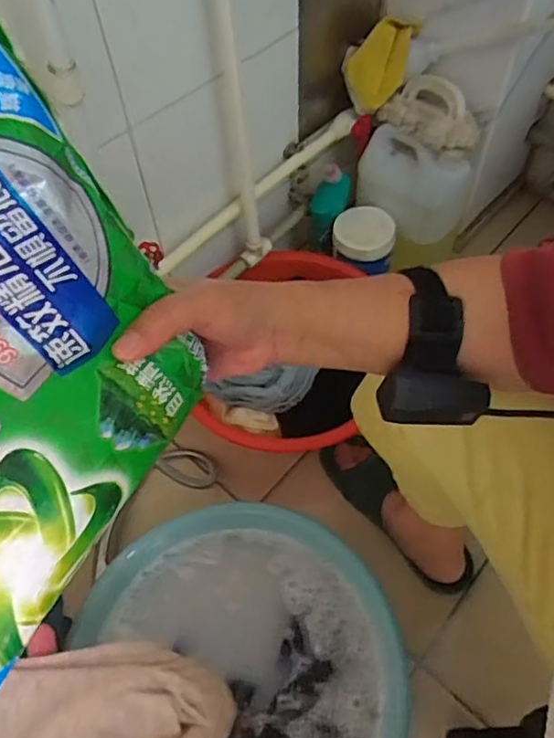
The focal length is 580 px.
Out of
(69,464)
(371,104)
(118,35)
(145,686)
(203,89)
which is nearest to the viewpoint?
(69,464)

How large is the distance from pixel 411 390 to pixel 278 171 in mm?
634

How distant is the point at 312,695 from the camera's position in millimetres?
680

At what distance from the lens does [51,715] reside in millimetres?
328

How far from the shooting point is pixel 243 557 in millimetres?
760

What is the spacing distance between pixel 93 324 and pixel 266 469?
2.266ft

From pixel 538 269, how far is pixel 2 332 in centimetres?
32.0

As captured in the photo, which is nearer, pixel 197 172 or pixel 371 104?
pixel 197 172

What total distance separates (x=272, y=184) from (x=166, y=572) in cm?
59.6

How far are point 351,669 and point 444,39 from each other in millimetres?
856

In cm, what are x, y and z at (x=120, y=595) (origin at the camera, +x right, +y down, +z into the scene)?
(-19.9, 28.8, 75.4)

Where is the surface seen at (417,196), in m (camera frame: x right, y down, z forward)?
(0.227, -0.280, 0.933)

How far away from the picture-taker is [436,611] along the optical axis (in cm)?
81.8

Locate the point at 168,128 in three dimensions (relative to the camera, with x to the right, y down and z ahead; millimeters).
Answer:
(-139, -309, 734)

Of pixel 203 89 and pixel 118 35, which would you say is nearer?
pixel 118 35

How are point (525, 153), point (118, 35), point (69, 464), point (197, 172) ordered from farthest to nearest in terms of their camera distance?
point (525, 153) > point (197, 172) > point (118, 35) > point (69, 464)

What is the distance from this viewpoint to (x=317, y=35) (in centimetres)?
85.8

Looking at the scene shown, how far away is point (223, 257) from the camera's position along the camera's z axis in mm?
1034

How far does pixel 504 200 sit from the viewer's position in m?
1.172

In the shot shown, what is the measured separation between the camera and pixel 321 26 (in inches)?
33.18

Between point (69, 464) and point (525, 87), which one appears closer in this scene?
point (69, 464)

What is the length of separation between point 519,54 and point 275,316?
76.3 centimetres

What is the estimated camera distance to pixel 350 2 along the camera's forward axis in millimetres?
819
